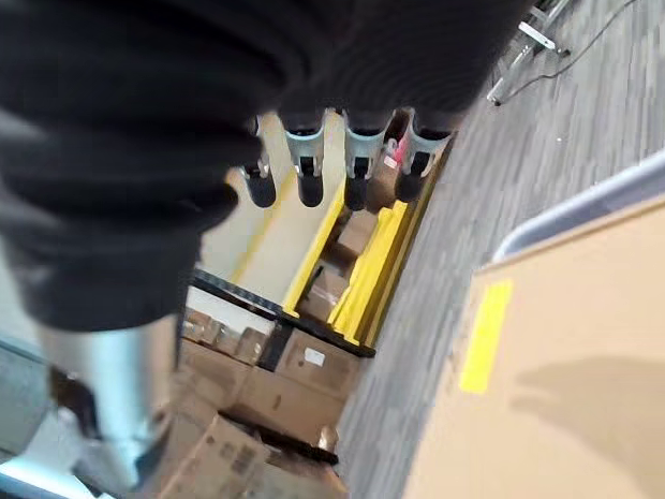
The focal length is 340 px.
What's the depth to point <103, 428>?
Point <103, 428> is at a depth of 3.6 in.
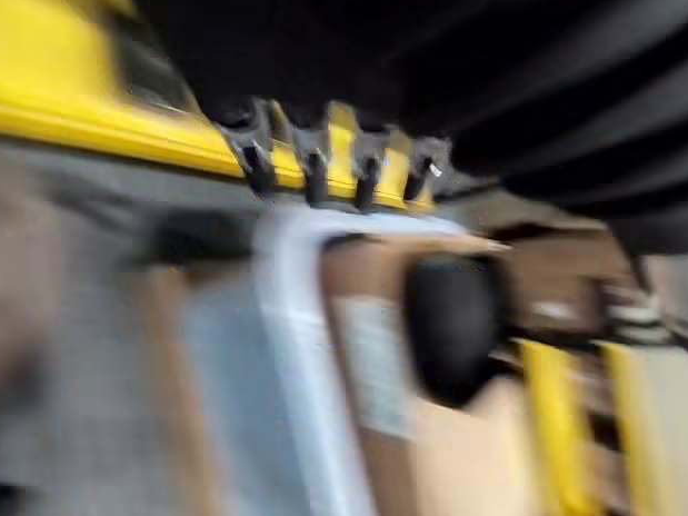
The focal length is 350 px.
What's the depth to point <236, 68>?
Point <236, 68> is at a depth of 2.8 in.
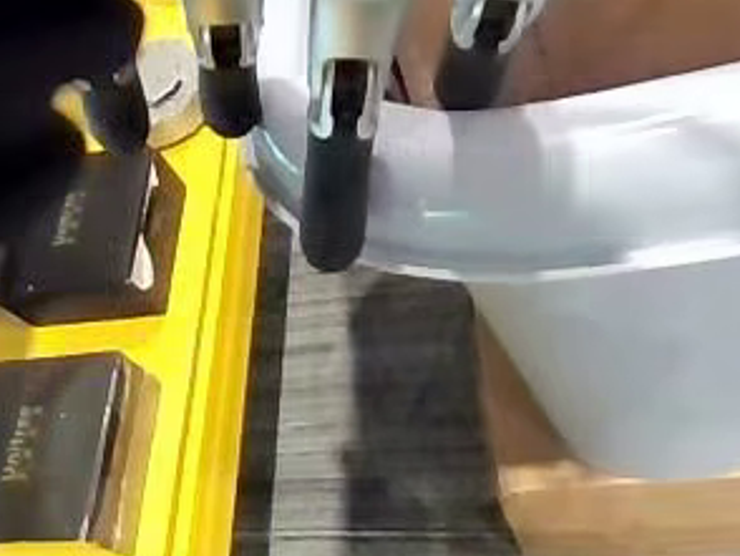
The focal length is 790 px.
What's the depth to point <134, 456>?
Point <134, 456> is at a depth of 15.9 in.
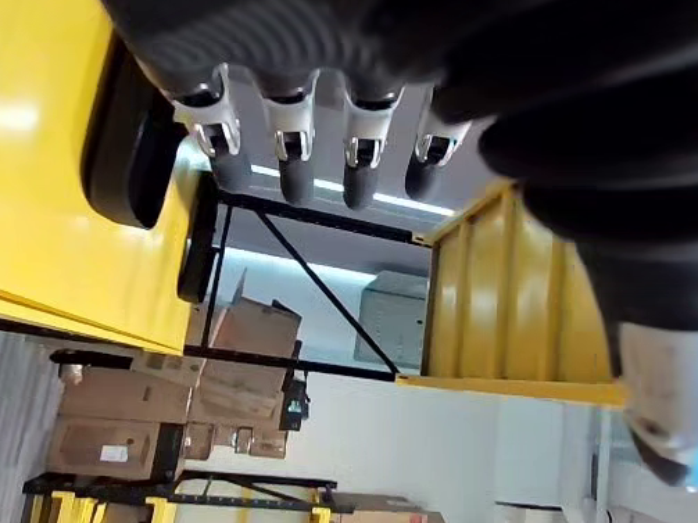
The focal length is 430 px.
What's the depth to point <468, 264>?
Point <468, 264> is at a depth of 43.5 in.
